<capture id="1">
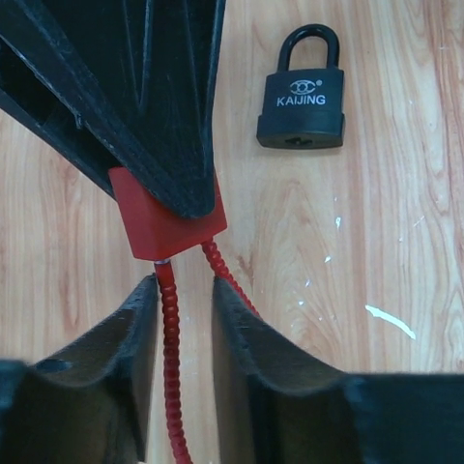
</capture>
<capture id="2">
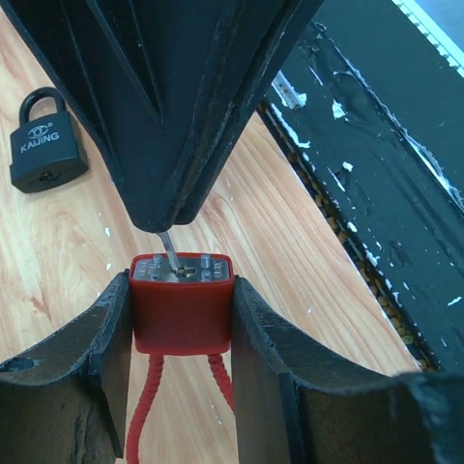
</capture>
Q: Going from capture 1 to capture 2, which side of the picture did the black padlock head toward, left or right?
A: left
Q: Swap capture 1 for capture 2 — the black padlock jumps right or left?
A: left
